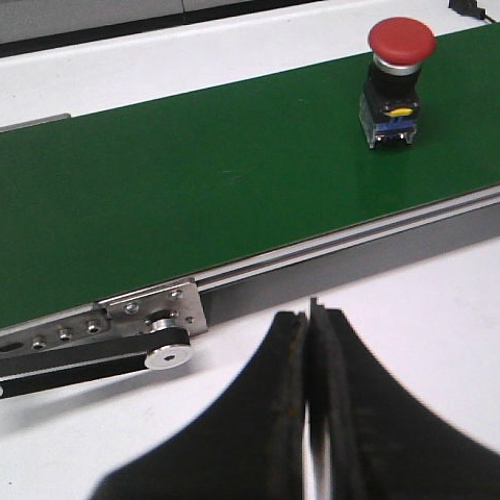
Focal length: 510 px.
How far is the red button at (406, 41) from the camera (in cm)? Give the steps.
Physical size ≈ 3.6 cm
Endpoints: (369, 41), (434, 41)
Apparent size = 434 − 369 = 65 px
Distance from the camera = focal length × physical size / apparent size = 510 × 3.6 / 65 = 28.2 cm
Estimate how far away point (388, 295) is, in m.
0.359
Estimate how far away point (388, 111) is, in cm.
30.9
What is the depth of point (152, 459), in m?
0.062
